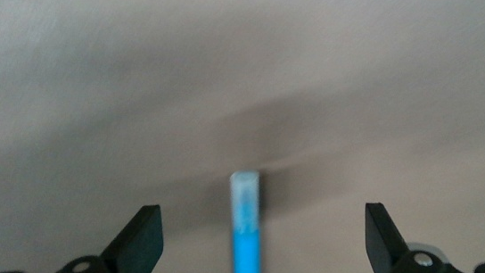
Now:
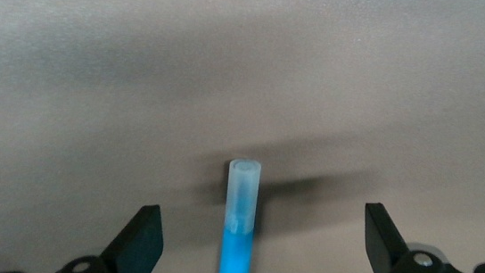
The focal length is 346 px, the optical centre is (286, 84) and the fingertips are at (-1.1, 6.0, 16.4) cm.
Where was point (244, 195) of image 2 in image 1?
[247, 203]
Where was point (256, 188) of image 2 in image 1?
[256, 194]
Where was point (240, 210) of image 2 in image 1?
[245, 215]
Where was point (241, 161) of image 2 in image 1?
[241, 172]
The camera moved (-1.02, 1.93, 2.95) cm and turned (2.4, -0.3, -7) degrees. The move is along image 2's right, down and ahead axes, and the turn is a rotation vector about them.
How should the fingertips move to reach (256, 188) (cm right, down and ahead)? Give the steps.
Same point in image 1: (256, 194)
Lens distortion: small
Corrected for the turn = (256, 194) rotated by (-2.4, 0.3, 7) degrees = (243, 206)
Parallax in y = 206 - 188 = 18 px
Pixels from centre = 206 - 84 = 122 px
Depth = (focal length * move down - pixels from centre * move ahead) / parallax = (346 * 1.93 - 122 * 2.95) / 18 = (667.78 - 359.9) / 18 = 307.88 / 18 = 17.1 cm
Right of the camera = (x - centre x) * depth / focal length = (256 - 286) * 17.1 / 346 = -1.5 cm
Down from the camera = (y - centre y) * depth / focal length = (188 - 84) * 17.1 / 346 = 5.1 cm
Offset = (right, down, depth) - fingertips = (-1.5, 5.1, 17.1) - (-1.1, 6.0, 16.4) = (-0.4, -0.9, 0.7) cm
Between the fingers? maybe
